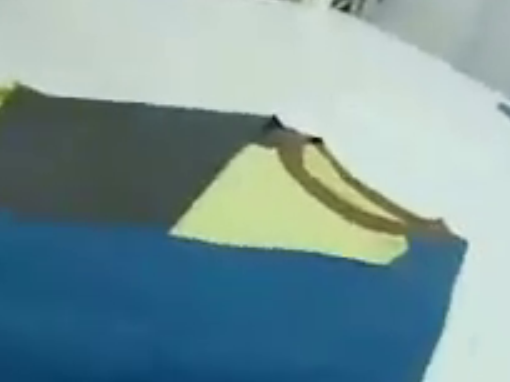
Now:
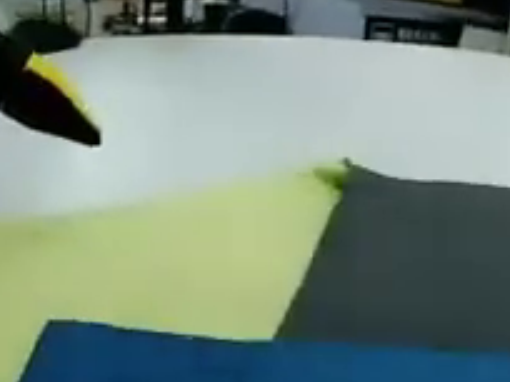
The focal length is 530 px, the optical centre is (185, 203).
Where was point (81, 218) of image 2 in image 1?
out of view
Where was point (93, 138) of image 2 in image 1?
out of view
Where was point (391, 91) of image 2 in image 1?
[132, 27]
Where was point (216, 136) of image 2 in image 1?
out of view
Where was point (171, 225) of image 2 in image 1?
out of view
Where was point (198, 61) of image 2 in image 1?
out of view
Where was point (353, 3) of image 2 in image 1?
out of view
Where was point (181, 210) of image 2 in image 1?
out of view
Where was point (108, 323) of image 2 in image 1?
out of view
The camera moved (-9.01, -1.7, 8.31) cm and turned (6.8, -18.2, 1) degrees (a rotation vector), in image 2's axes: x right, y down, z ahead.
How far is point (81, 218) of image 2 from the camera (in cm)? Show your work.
Match in image 1: out of view, so can't triangulate
Depth ≈ 25.6 cm
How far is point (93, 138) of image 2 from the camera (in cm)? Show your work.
Match in image 1: out of view, so can't triangulate
Depth ≈ 23.5 cm
